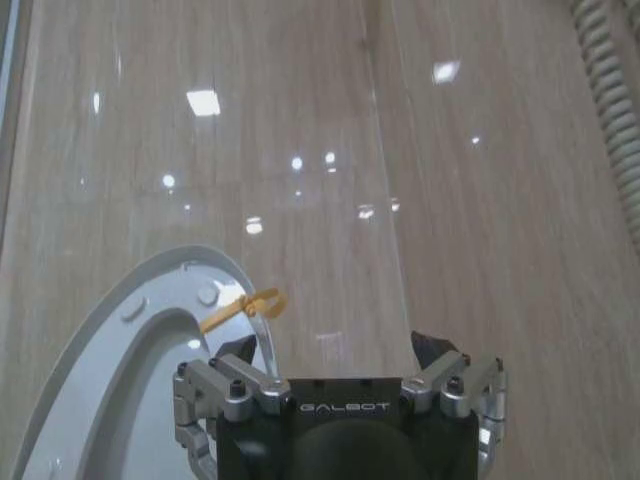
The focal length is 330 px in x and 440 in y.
Seen from the camera, the lid seen at (110, 390) lies at a depth of 50.7 centimeters.
The surface at (499, 156) is at a depth of 36.9 centimeters.
Of the surface at (165, 214) and the strap seen at (245, 305), the more remote from the camera is the surface at (165, 214).
A straight line from the lid seen at (110, 390) to the strap seen at (245, 305) would be 23.9 centimeters long.
Of the surface at (36, 35) and the surface at (259, 231), the one with the larger depth is the surface at (36, 35).
Looking at the surface at (129, 422) and the surface at (580, 211), the one further back is the surface at (129, 422).
Along the camera's viewing axis, the surface at (555, 217) is 29.3 centimeters out.
